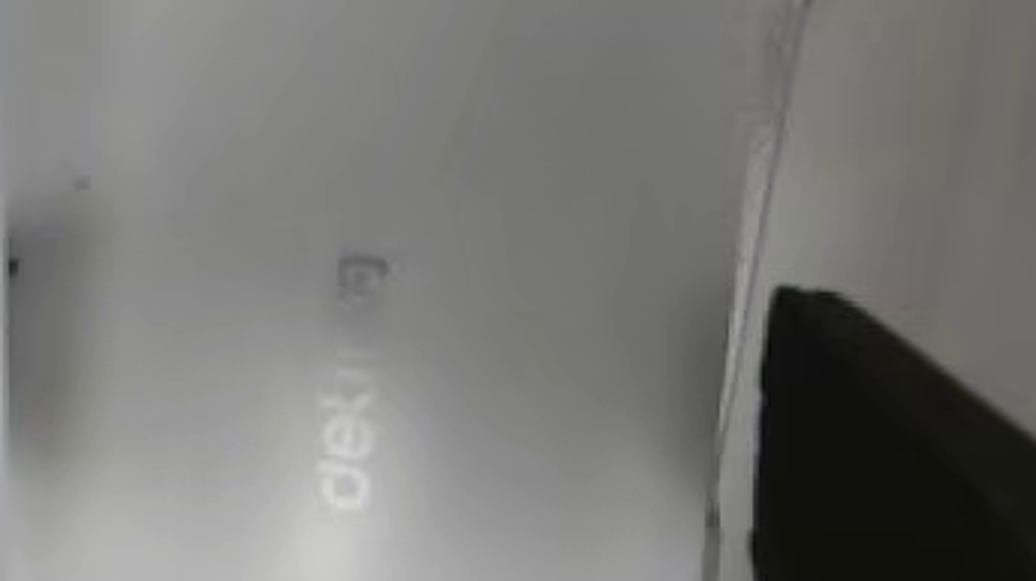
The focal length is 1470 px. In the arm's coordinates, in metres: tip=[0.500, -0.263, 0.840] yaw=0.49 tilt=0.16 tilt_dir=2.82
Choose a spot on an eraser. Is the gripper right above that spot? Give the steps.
Eraser: at (386, 236)
Going straight down, the gripper lands at: (332, 383)
Offset right in the image ≈ 0.003 m
Offset up in the image ≈ 0.013 m
Image right, in the arm's axes = (cos(yaw), sin(yaw)) = (cos(0.49), sin(0.49)) = (0.882, 0.471)
Image up, in the arm's axes = (-sin(yaw), cos(yaw)) = (-0.471, 0.882)
Move = offset right × image right + offset up × image up = 0.003 × (0.882, 0.471) + 0.013 × (-0.471, 0.882) = (-0.003, 0.013) m
Goal = tip + move = (0.500, -0.263) + (-0.003, 0.013) = (0.497, -0.250) m
Distance to move = √((-0.003)² + 0.013²) = 0.013 m
Lined up (within 0.02 m)? 0.013 < 0.02, so yes
